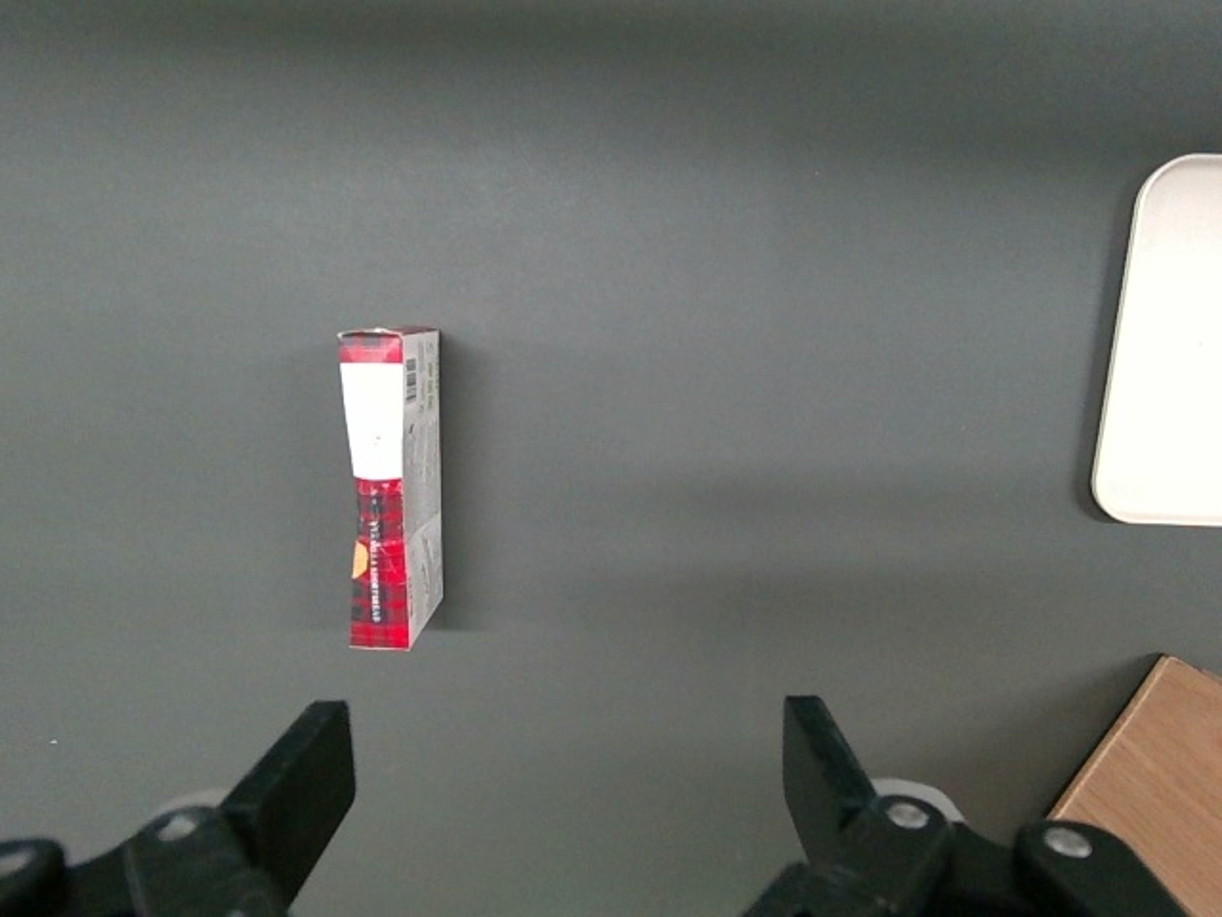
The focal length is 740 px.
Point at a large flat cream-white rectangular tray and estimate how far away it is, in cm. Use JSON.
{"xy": [1165, 344], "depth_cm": 52.6}
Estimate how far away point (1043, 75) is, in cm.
49.2
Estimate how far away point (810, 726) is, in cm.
12.4
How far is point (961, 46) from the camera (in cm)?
48.8
